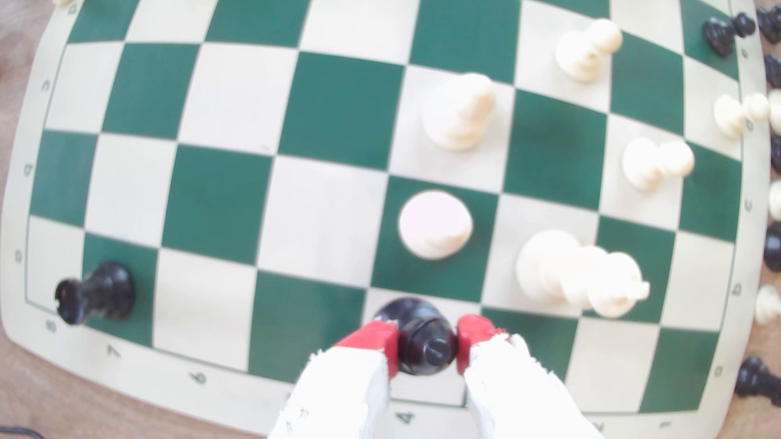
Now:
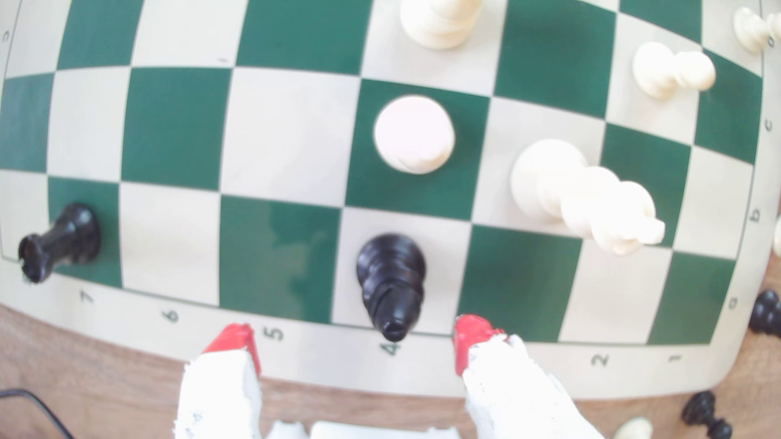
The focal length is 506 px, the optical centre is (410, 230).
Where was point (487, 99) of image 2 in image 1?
[497, 196]
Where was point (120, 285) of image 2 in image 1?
[150, 345]
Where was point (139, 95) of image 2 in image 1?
[184, 169]
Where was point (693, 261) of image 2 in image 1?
[679, 334]
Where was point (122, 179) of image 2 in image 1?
[162, 246]
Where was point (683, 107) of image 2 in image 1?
[668, 196]
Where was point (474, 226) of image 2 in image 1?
[483, 307]
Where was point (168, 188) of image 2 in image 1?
[207, 259]
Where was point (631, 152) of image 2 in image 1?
[622, 240]
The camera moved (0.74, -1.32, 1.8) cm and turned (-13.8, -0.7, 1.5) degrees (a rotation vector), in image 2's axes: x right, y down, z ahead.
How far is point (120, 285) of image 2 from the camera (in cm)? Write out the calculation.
Match in image 1: (150, 345)
Lens distortion: too large to triangulate
Depth ≈ 14.3 cm
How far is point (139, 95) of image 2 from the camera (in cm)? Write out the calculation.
Match in image 1: (184, 169)
Lens distortion: too large to triangulate
Depth ≈ 12.8 cm
